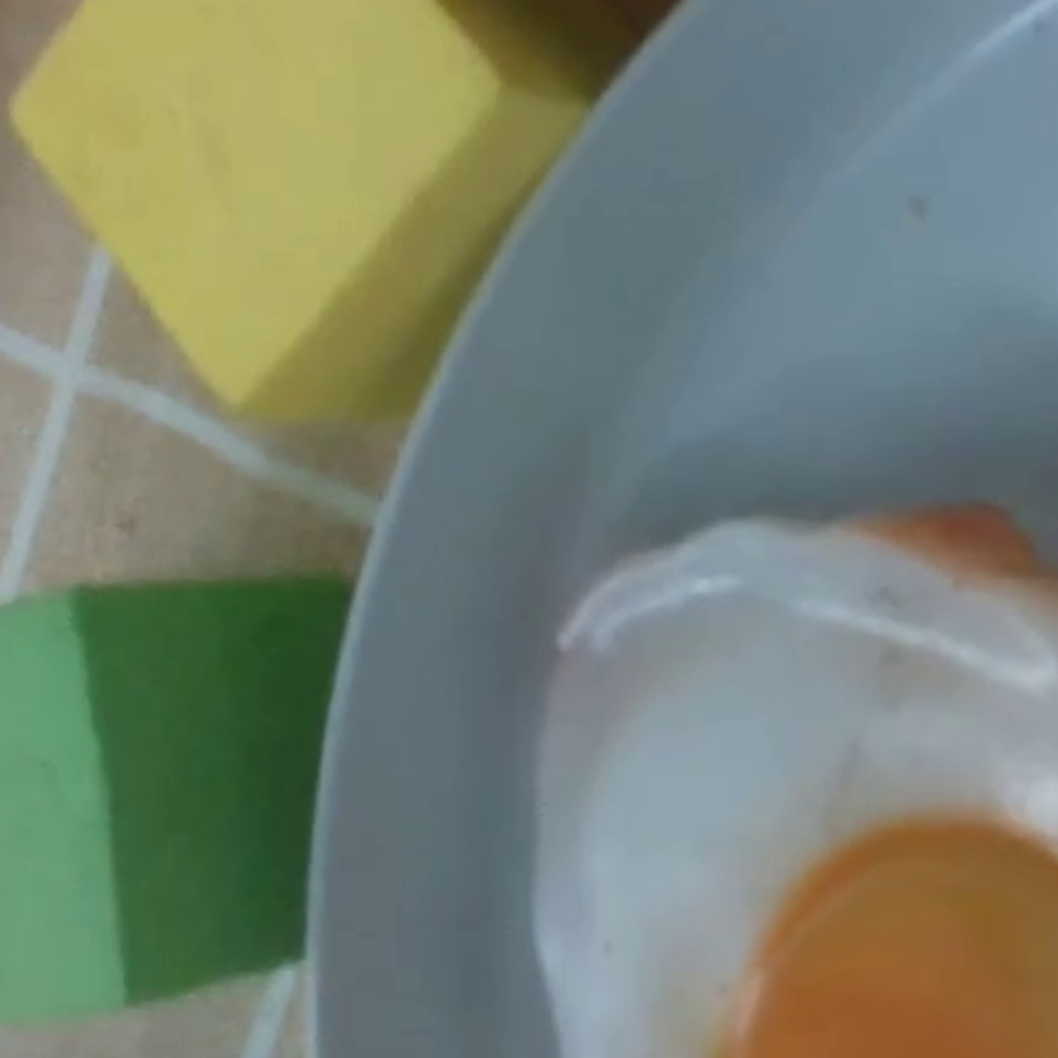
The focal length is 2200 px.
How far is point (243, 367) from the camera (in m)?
0.18
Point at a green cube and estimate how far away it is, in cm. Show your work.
Pixel: (66, 738)
Edge pixels: (64, 596), (112, 1008)
Apparent span = √((112 - 64)² + (1008 - 596)²) = 415 px
True span ≈ 3.4 cm
Distance from the camera = focal length × true span / apparent span = 2200 × 3.4 / 415 = 18.0 cm
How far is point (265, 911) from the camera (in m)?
0.20
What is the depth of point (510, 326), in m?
0.18
